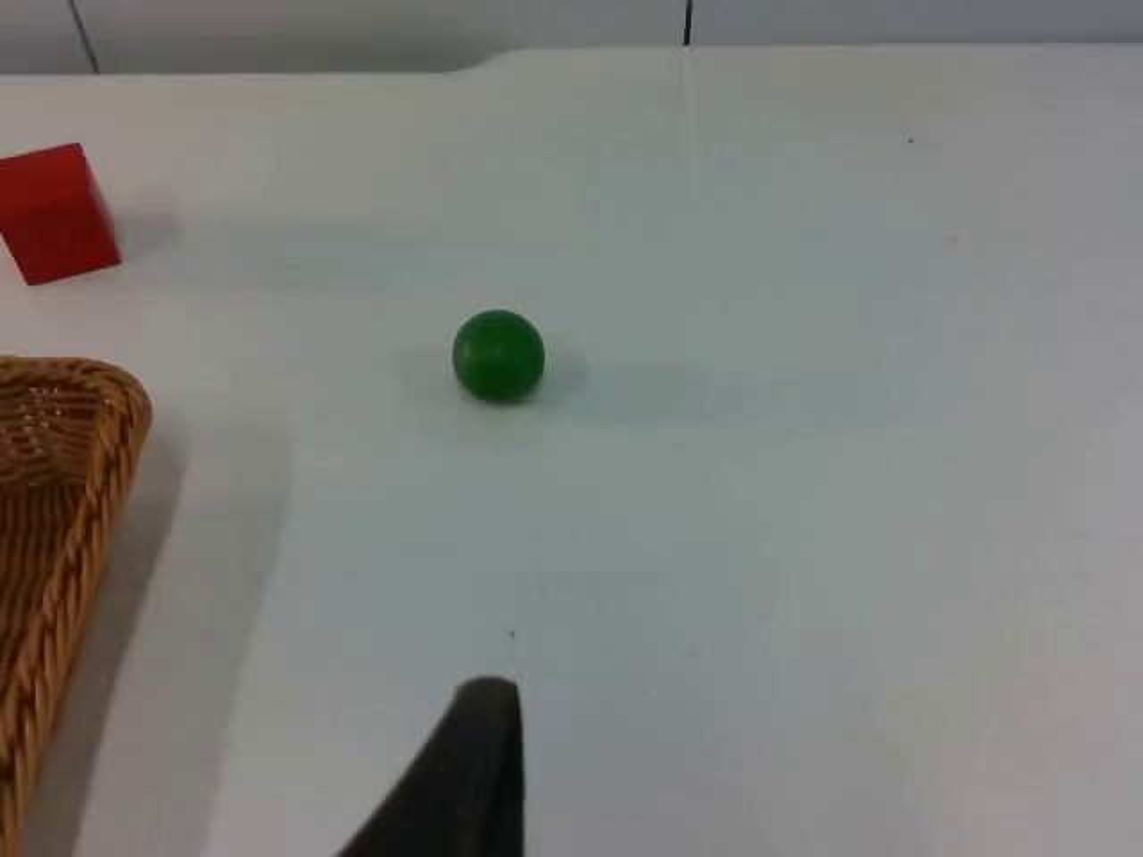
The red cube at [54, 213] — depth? It's 55.8 centimetres away.
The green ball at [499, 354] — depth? It's 50.1 centimetres away.
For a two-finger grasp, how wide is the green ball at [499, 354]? Just about 4.3 centimetres.
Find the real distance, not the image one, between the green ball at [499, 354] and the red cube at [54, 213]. roughly 24.8 centimetres
